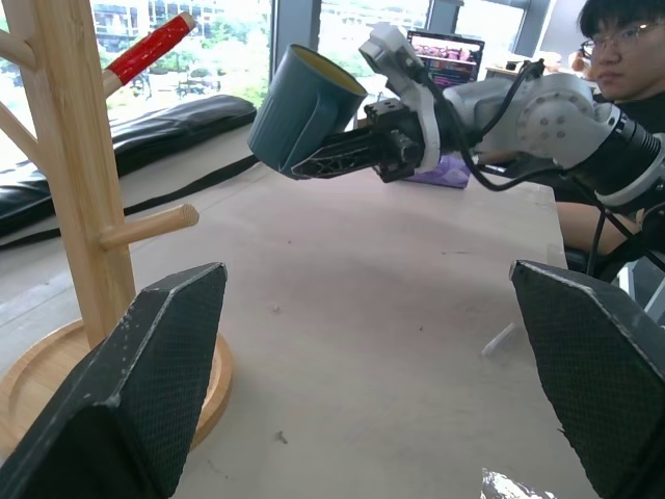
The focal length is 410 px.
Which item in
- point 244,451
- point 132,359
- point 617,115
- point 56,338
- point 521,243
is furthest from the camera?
point 521,243

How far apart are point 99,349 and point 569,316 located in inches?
3.27

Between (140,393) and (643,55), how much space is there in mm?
1048

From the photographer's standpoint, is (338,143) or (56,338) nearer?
(56,338)

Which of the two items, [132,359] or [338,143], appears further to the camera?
[338,143]

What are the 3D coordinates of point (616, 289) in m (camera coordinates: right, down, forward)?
(0.051, 0.007, 0.073)

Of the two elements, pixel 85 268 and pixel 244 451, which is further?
pixel 244 451

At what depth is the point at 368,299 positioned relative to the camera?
0.343 metres

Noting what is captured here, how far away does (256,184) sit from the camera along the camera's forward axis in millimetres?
529

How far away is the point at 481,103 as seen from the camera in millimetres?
312

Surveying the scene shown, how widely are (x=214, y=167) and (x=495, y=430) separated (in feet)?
1.502

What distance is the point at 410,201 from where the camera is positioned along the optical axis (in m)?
0.528

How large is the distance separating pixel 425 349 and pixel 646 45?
0.861 m

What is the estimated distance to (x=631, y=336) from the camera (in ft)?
0.206

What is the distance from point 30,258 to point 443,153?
354 millimetres

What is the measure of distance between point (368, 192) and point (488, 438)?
0.356 m

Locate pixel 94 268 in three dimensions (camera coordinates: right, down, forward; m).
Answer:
(-0.110, 0.008, 0.186)

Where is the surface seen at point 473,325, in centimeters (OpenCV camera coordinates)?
(11.0, 6.0, 32.5)

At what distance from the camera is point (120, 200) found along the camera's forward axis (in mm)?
184

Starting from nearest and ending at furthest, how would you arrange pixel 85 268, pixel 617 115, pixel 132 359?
pixel 132 359 < pixel 85 268 < pixel 617 115

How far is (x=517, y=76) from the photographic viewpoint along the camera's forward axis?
306mm

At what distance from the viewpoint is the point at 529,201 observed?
577 mm

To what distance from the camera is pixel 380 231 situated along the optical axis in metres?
0.449
